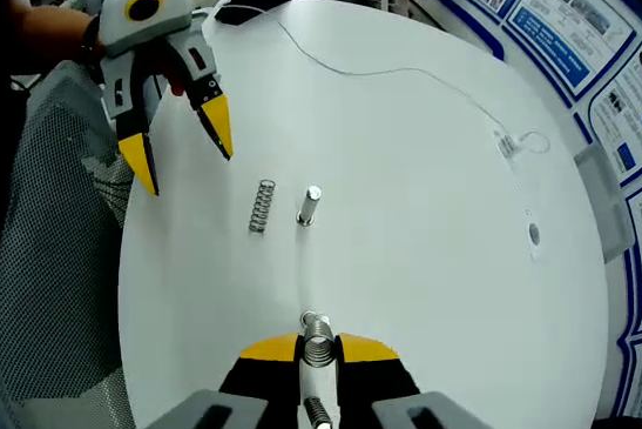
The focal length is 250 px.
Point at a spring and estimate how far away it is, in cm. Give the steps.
Position in the image: (259, 216)
Opposite edges: (255, 232), (268, 180)
Apparent size = √((268 - 255)² + (232 - 180)²) = 54 px
Physical size ≈ 5.4 cm
Distance = focal length · physical size / apparent size = 250 · 5.4 / 54 = 25.0 cm
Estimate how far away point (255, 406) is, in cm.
5.0
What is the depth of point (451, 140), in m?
0.336
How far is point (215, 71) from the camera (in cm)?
15.4
